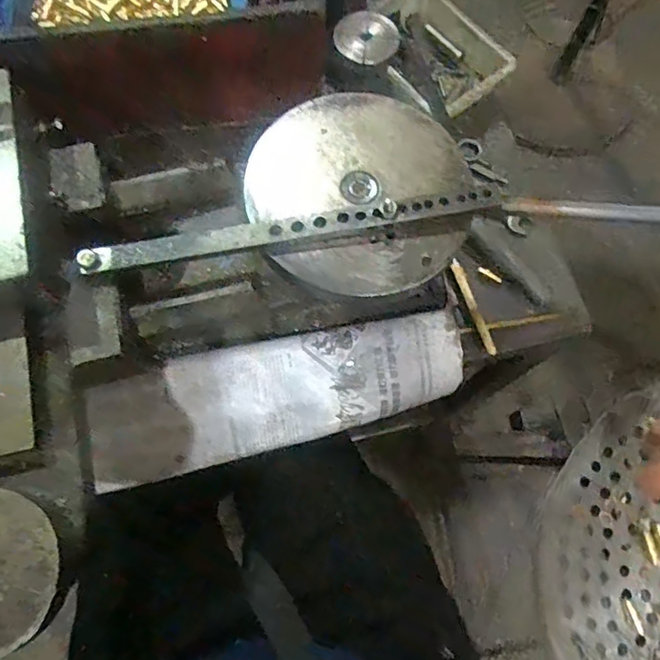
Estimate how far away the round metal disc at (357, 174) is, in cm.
45.7
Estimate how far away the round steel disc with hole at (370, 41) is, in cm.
55.7
